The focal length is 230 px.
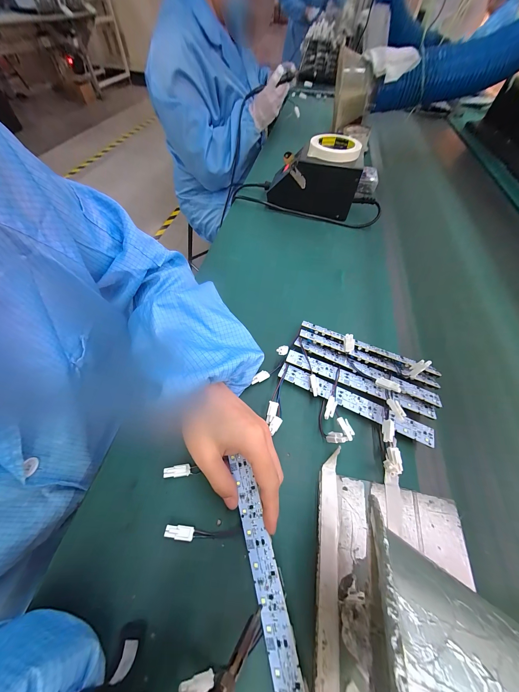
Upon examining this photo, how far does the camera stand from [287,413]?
11.29 inches

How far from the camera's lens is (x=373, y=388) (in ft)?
0.964

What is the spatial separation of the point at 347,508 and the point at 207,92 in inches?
42.03

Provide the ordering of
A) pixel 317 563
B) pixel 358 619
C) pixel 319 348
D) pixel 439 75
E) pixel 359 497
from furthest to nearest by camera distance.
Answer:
pixel 439 75, pixel 319 348, pixel 359 497, pixel 317 563, pixel 358 619

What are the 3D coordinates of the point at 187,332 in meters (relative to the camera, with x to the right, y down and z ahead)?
(-0.084, -0.016, 0.267)

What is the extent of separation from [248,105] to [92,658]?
3.687ft

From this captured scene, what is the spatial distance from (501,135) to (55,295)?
146.7 cm

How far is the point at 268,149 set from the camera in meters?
0.787

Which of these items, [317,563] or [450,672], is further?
[317,563]

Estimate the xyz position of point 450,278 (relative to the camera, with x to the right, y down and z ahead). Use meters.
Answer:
(0.333, -0.118, 0.400)

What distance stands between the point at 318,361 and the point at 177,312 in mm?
191

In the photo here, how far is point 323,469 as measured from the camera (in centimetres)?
25.2

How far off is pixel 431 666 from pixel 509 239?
0.920 metres

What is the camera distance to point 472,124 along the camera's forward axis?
0.942 metres

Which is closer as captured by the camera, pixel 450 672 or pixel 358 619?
pixel 450 672

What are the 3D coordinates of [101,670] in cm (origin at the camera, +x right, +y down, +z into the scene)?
(-11.7, 24.0, 17.0)

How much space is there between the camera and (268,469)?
0.200m

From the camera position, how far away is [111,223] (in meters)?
0.291

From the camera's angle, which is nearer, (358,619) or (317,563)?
(358,619)

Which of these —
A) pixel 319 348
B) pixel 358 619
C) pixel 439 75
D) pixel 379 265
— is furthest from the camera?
pixel 439 75

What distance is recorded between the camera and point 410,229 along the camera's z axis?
45.1 cm

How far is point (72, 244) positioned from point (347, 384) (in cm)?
34.8

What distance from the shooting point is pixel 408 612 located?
3.65 inches
